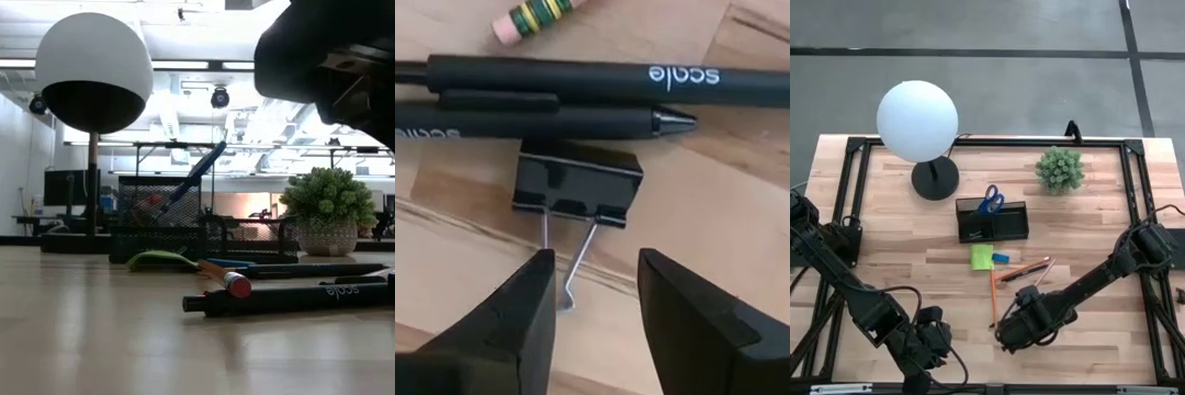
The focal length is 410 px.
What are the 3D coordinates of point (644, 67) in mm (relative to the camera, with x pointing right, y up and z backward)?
(13, 33, -103)

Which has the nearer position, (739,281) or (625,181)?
(625,181)

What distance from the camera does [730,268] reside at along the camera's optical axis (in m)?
0.134

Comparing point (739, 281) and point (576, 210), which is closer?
point (576, 210)

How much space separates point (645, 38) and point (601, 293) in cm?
7.8

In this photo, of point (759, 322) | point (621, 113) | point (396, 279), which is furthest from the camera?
point (396, 279)

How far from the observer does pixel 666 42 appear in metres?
0.109

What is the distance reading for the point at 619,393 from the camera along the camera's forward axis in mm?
148

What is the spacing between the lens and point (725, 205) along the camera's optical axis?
127mm

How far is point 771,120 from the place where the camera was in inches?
4.68

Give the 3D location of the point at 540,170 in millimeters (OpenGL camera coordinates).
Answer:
(-14, 7, -107)

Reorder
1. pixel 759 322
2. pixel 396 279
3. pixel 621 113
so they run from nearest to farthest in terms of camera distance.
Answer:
pixel 759 322 < pixel 621 113 < pixel 396 279

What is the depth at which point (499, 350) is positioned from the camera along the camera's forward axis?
56 mm

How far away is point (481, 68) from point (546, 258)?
1.94 inches

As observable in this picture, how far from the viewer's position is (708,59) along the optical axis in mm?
112

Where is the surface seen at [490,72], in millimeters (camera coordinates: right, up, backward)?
(-25, 31, -99)

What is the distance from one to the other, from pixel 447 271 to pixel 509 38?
0.073 meters

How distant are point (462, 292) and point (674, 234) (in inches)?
2.76

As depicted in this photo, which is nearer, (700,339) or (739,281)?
(700,339)

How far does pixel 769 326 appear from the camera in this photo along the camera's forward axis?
66 millimetres

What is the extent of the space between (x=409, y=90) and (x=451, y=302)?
6.8cm

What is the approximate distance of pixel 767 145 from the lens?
0.399 ft

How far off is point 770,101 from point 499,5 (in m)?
0.074
